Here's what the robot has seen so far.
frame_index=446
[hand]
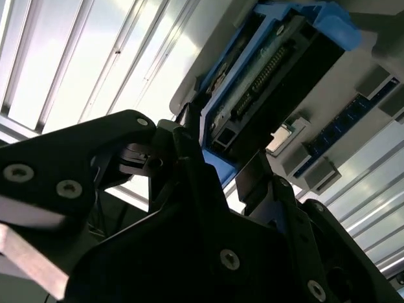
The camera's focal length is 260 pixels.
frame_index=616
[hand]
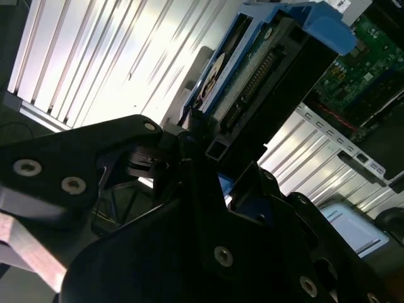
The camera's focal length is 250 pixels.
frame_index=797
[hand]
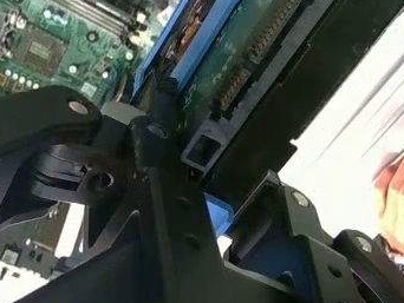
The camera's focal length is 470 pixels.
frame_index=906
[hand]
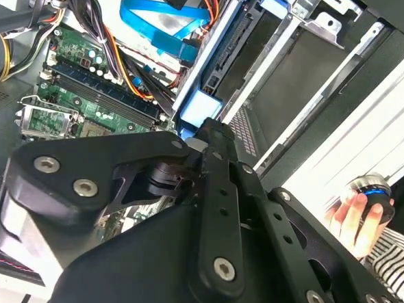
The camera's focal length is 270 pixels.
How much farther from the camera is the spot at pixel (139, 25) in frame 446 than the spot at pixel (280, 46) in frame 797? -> 12.1 cm
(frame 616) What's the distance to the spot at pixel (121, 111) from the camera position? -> 56.5 cm
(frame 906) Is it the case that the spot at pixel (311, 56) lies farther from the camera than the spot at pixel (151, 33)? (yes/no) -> yes
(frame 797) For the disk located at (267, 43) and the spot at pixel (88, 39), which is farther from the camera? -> the spot at pixel (88, 39)
